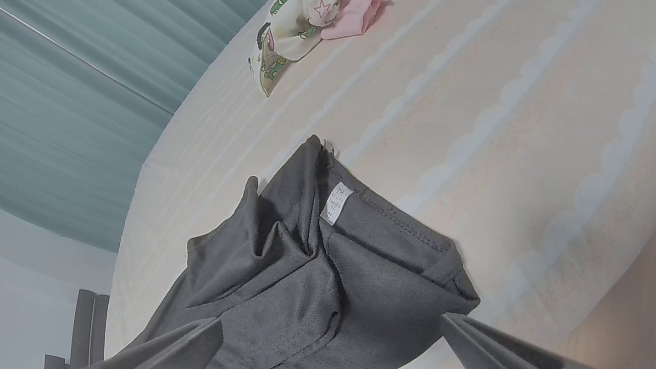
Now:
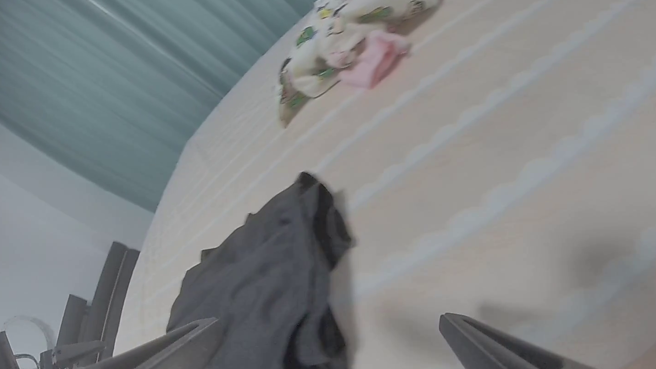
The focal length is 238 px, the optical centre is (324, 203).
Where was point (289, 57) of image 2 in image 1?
[267, 22]
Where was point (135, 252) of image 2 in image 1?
[105, 296]
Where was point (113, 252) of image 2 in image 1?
[82, 301]
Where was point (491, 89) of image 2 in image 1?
[485, 5]
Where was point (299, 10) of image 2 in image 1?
[246, 18]
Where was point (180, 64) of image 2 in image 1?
[128, 86]
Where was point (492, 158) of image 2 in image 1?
[512, 43]
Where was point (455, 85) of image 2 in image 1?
[450, 10]
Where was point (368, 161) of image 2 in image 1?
[387, 80]
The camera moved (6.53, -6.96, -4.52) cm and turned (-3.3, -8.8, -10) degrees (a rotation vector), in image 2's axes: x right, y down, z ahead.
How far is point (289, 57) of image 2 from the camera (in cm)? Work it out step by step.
Same point in image 1: (267, 22)
Lens distortion: too large to triangulate
Estimated depth ≈ 34.6 cm
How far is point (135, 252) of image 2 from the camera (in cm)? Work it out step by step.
Same point in image 1: (105, 296)
Lens distortion: too large to triangulate
Estimated depth ≈ 193.8 cm
